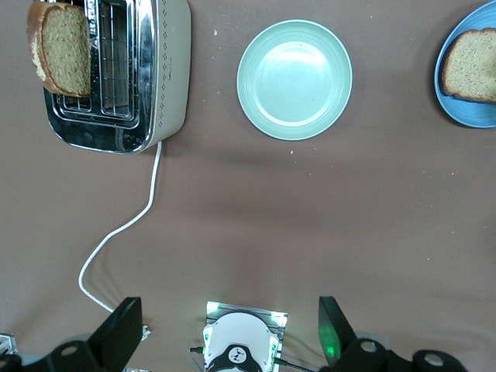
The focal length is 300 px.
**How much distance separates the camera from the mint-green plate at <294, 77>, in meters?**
0.53 m

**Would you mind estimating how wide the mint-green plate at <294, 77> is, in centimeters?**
20 cm

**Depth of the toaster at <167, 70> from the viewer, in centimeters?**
42 cm

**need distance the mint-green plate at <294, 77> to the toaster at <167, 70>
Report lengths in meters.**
0.23 m

